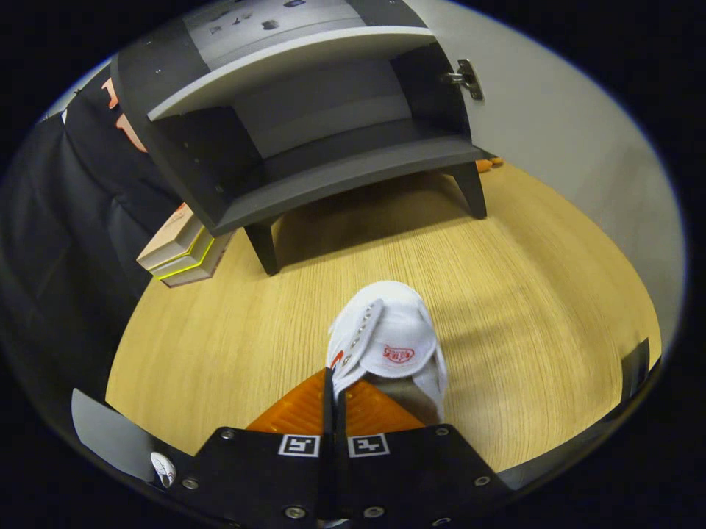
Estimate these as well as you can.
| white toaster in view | No |
| depth reading for the shoe cabinet at (315, 125) | 406 mm |
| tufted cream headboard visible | No |
